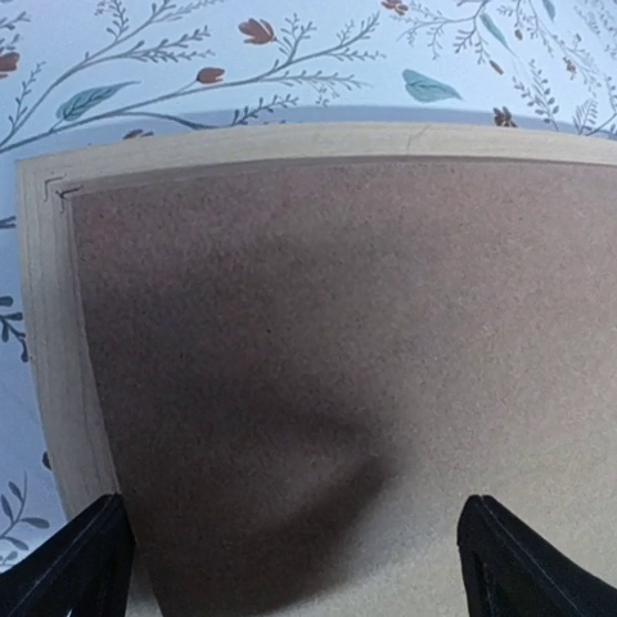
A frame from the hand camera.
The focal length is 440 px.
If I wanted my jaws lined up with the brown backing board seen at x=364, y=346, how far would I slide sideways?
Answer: Right by 2.1cm.
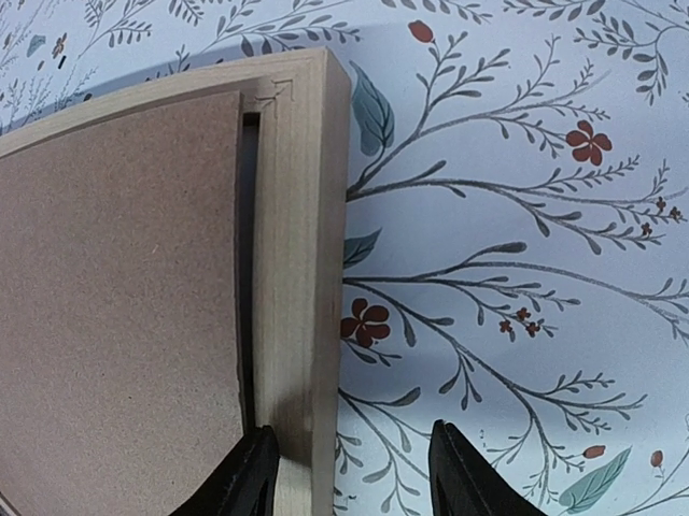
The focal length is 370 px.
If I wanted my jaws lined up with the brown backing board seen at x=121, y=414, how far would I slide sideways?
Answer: Left by 8.3cm.
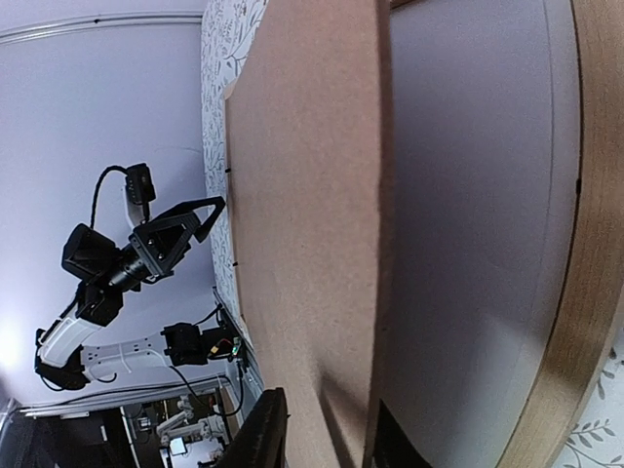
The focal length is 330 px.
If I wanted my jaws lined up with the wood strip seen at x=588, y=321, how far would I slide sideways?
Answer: Right by 9.6cm.
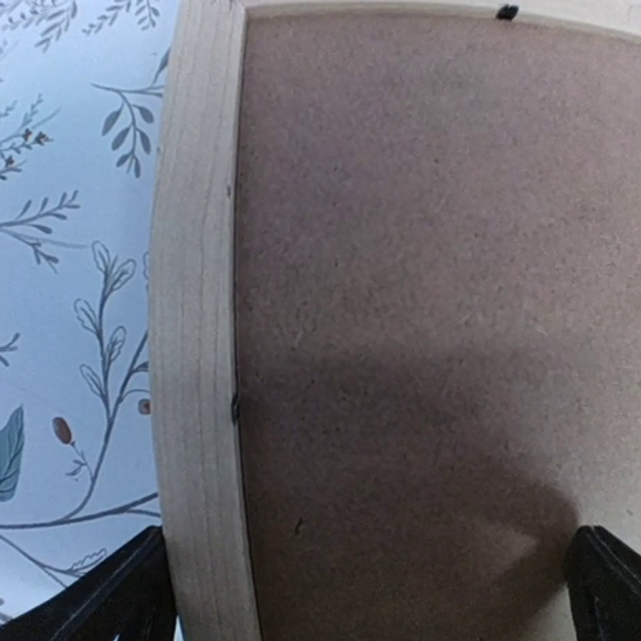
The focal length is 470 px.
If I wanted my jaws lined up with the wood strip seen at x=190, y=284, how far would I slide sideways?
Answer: Left by 4.2cm.
